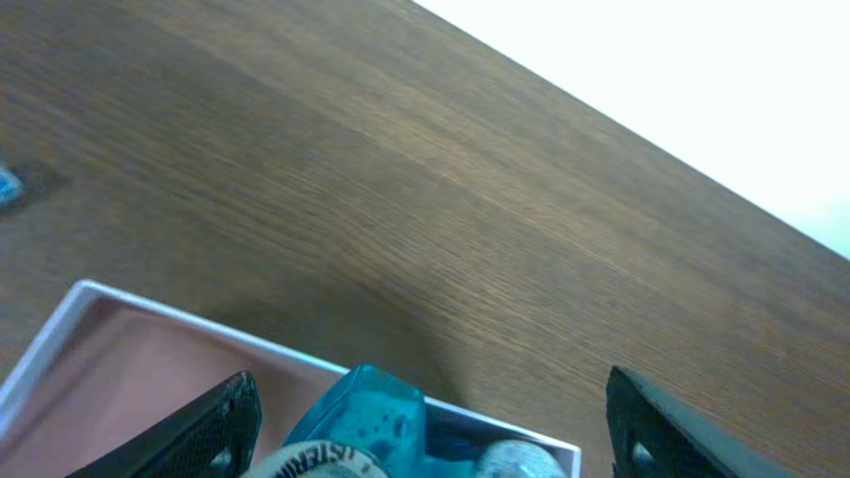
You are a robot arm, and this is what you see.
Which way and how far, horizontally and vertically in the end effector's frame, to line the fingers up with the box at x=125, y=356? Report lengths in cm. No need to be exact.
15 to the left, 7 down
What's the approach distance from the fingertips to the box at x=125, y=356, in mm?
96
